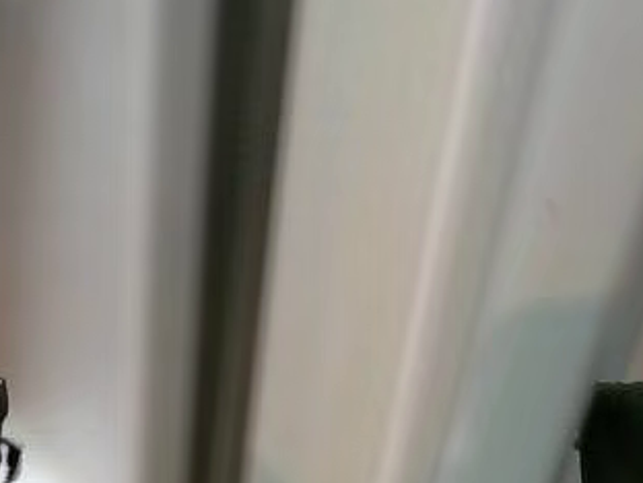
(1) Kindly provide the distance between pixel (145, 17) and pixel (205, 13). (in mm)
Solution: 15 mm
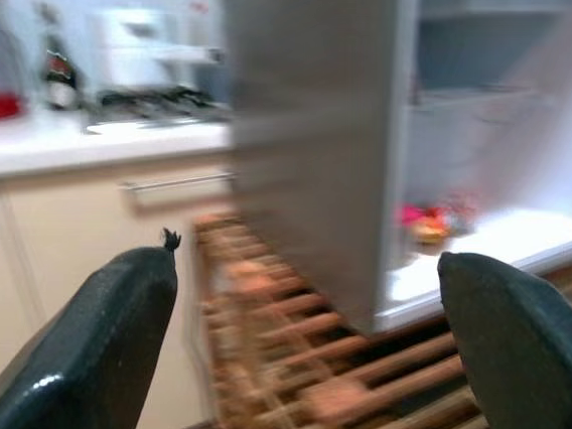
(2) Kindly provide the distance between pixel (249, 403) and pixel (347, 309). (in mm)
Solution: 300 mm
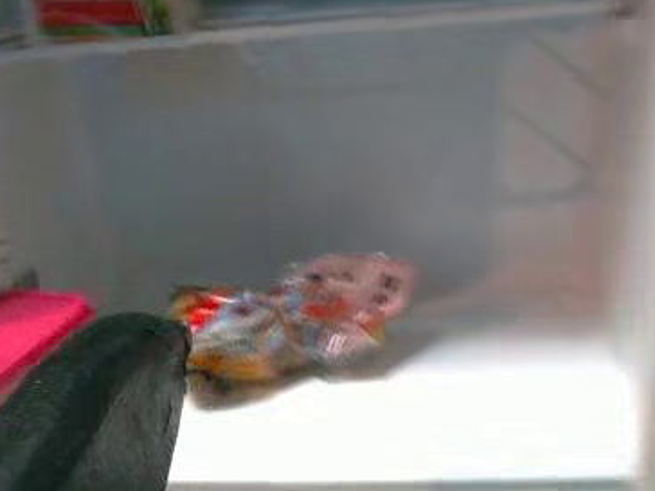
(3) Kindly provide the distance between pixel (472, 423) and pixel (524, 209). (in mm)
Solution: 176 mm
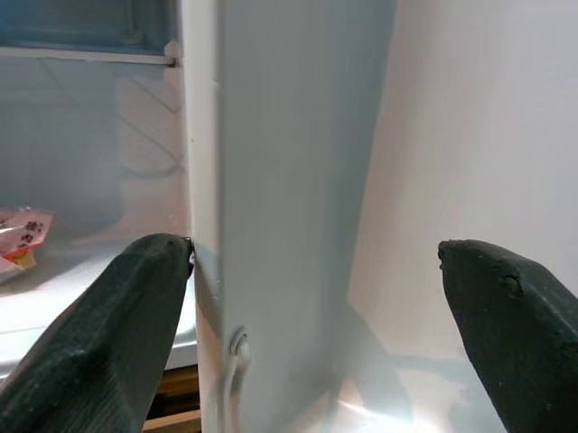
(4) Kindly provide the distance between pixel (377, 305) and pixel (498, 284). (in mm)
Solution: 79 mm
